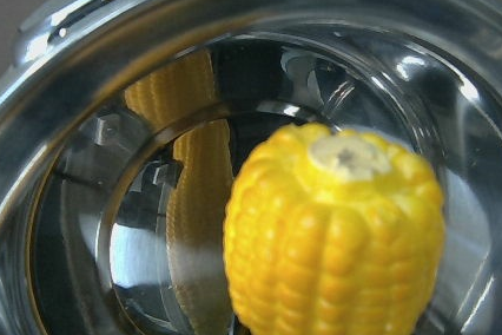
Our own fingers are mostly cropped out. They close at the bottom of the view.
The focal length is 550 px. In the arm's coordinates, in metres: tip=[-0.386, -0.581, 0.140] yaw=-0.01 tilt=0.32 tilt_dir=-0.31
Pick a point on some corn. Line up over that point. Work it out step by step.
Corn: at (334, 237)
Going straight down, the gripper lands at: (315, 326)
Offset right in the image: about -0.011 m (as if seen from straight overhead; perspective puts the point's pixel right of the landing spot)
Offset up in the image: about 0.044 m
Image right, in the arm's axes = (cos(yaw), sin(yaw)) = (cos(-0.01), sin(-0.01)) = (1.000, -0.010)
Image up, in the arm's axes = (-sin(yaw), cos(yaw)) = (0.010, 1.000)
Move = offset right * image right + offset up * image up = -0.011 * (1.000, -0.010) + 0.044 * (0.010, 1.000) = (-0.011, 0.044) m
New position = tip + move = (-0.386, -0.581) + (-0.011, 0.044) = (-0.397, -0.537) m
Length of the move = sqrt((-0.011)^2 + 0.044^2) = 0.045 m
Lined up before moving (within 0.02 m)? 0.045 >= 0.02, so no
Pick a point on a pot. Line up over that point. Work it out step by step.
Pot: at (38, 284)
Going straight down, the gripper lands at: (315, 326)
Offset right in the image: about -0.085 m
Offset up in the image: about -0.016 m (as if seen from straight overhead; perspective puts the point's pixel above the landing spot)
Image right, in the arm's axes = (cos(yaw), sin(yaw)) = (cos(-0.01), sin(-0.01)) = (1.000, -0.010)
Image up, in the arm's axes = (-sin(yaw), cos(yaw)) = (0.010, 1.000)
Move = offset right * image right + offset up * image up = -0.085 * (1.000, -0.010) + (-0.016) * (0.010, 1.000) = (-0.085, -0.015) m
New position = tip + move = (-0.386, -0.581) + (-0.085, -0.015) = (-0.471, -0.596) m
Length of the move = sqrt((-0.085)^2 + (-0.015)^2) = 0.086 m
Lined up before moving (within 0.02 m)? 0.086 >= 0.02, so no
